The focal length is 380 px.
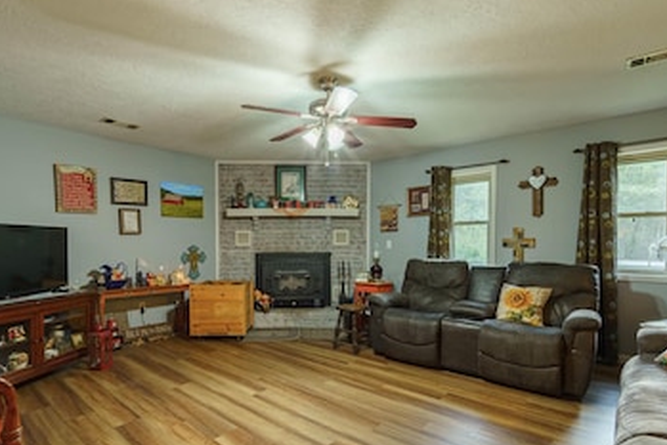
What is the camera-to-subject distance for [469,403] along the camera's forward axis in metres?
2.63

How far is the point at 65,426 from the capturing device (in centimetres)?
225

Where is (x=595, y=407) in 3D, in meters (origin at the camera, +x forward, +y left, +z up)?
(2.59, -1.83, -1.32)

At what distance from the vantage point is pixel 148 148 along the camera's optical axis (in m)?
4.57

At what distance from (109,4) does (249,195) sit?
11.1 ft

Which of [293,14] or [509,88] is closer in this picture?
[293,14]

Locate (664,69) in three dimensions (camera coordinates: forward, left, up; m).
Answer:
(2.70, -2.22, 1.00)

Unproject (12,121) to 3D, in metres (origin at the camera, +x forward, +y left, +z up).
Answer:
(3.54, 2.97, 0.90)

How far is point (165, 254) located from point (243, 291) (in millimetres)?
1142

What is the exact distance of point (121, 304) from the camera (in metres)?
4.20

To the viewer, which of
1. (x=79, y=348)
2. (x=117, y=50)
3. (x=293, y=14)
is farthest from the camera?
(x=79, y=348)

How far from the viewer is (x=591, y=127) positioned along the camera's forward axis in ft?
12.6

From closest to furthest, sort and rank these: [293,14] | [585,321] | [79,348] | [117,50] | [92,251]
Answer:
[293,14]
[117,50]
[585,321]
[79,348]
[92,251]

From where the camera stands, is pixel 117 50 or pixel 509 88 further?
pixel 509 88

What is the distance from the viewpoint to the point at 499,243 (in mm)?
4335

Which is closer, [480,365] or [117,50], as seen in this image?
[117,50]

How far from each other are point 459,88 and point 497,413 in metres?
2.34

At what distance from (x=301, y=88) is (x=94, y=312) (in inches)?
109

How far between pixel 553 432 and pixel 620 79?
247 centimetres

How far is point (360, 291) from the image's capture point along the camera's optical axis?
4.69 meters

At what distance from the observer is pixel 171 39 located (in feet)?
7.30

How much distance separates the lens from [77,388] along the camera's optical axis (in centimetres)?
286

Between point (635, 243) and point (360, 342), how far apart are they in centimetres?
285
